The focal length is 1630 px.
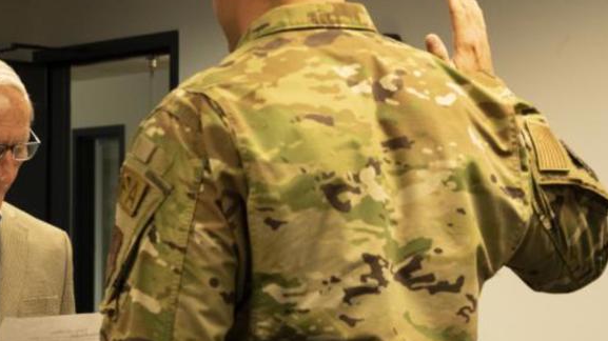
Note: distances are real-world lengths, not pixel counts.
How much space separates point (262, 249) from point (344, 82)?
0.69ft

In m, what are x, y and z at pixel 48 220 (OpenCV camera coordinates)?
(-1.09, 0.21, 6.93)

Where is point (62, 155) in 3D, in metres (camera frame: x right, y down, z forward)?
(-1.04, -0.07, 7.00)

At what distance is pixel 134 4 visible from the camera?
6.43 m

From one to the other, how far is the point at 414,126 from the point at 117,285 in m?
0.36

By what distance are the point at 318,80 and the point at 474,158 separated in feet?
0.66

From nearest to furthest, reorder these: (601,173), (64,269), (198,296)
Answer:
(198,296) → (64,269) → (601,173)

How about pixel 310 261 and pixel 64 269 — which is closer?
pixel 310 261

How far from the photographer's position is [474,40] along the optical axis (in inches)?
78.0

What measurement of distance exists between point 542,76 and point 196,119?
3.37 m

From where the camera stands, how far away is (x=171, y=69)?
6230 millimetres

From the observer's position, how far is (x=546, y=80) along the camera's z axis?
16.1ft

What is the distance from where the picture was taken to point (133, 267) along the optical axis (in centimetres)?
166

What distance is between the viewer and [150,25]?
634cm

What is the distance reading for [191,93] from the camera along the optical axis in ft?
5.50

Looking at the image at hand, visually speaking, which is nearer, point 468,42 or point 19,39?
point 468,42

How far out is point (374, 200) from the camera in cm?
170

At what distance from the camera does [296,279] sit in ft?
5.43

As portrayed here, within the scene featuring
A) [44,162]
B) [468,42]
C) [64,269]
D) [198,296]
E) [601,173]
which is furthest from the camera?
[44,162]

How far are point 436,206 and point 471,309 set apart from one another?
0.41 ft

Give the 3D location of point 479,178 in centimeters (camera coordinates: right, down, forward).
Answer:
(19, 1, 179)

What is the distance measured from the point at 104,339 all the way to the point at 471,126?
0.47 metres

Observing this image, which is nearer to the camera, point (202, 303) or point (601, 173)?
point (202, 303)
